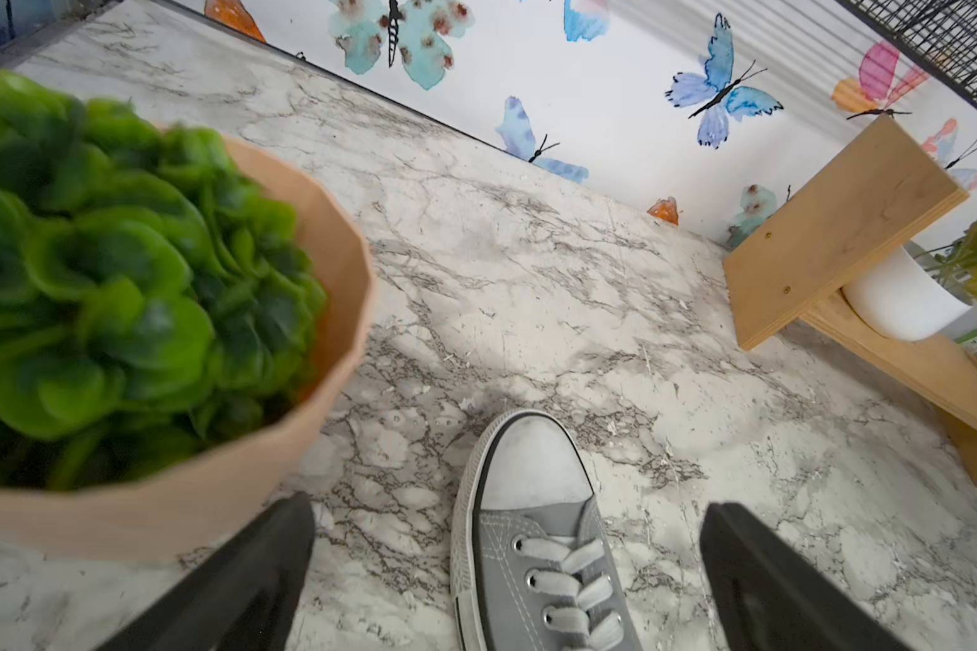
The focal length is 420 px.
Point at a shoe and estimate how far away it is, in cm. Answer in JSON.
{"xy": [540, 563], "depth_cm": 21.7}
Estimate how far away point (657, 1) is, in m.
0.43
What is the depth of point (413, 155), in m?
0.42
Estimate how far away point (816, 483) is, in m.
0.38
